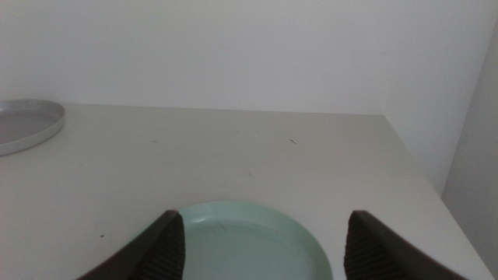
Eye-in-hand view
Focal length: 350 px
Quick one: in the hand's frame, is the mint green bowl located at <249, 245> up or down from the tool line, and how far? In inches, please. 5.5 inches down.
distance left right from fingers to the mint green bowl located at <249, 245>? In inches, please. 0.2 inches to the left.
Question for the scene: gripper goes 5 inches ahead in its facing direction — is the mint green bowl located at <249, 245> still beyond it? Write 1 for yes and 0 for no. 1
